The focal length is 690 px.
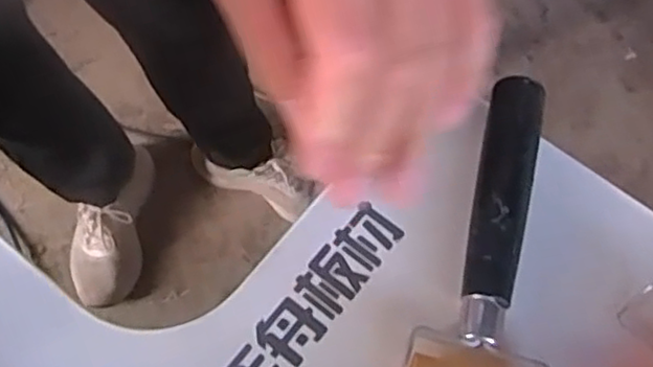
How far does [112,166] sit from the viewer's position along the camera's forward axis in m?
0.994

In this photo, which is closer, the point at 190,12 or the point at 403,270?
the point at 403,270

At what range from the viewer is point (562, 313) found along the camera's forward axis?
0.304 meters

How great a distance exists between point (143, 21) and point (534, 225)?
1.681ft

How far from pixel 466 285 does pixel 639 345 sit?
84 millimetres

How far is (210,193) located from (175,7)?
56.9 cm

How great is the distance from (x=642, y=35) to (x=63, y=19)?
108.7cm

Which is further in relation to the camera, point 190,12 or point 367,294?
point 190,12

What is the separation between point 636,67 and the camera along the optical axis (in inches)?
51.68

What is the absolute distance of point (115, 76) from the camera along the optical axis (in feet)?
4.231

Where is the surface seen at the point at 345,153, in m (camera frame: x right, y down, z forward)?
(0.007, -0.010, 0.239)

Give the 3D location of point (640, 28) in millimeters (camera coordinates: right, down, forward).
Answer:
(602, -296, 1323)

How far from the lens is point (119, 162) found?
1.011m

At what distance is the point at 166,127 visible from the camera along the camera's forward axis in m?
1.230

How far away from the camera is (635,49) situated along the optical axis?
1.307 metres

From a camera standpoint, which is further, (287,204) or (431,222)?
(287,204)

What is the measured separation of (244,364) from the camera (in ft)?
0.988

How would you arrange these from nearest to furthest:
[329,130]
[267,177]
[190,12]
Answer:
[329,130]
[190,12]
[267,177]

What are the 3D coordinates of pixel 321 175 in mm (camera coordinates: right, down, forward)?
(-2, -3, 244)

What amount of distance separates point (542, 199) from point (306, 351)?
0.419ft

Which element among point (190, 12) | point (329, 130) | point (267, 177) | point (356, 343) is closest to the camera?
point (329, 130)

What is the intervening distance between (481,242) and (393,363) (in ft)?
0.212

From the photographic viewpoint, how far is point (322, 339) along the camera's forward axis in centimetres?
30.6
